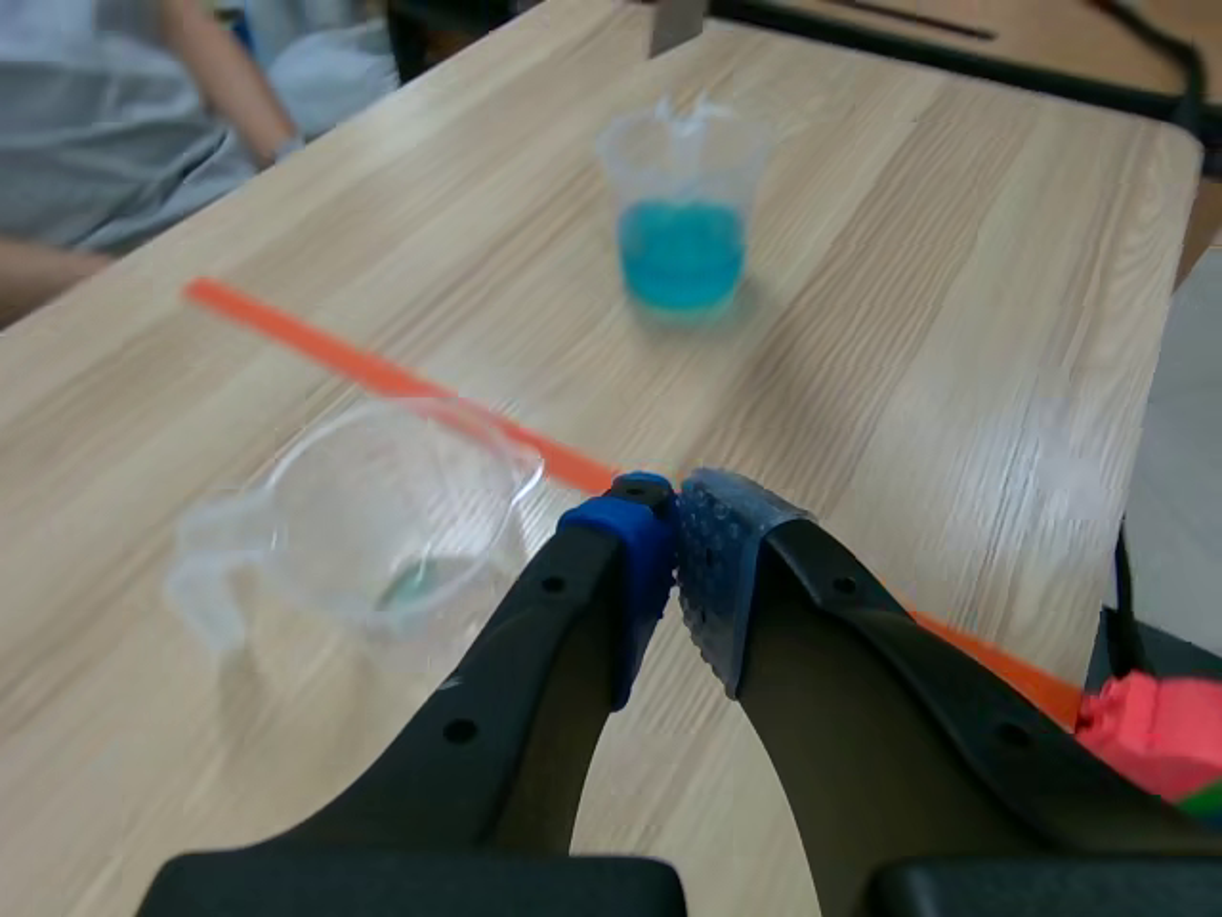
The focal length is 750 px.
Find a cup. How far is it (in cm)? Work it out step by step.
Position in the image: (694, 268)
Edge pixels: (649, 306), (691, 114)
Apparent span = sqrt((691 - 649)^2 + (306 - 114)^2) = 197 px
Actual span ≈ 11.4 cm
Distance from the camera = focal length * actual span / apparent span = 750 * 11.4 / 197 = 43.4 cm
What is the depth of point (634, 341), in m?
0.43
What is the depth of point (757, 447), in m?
0.38
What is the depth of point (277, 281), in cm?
46.2
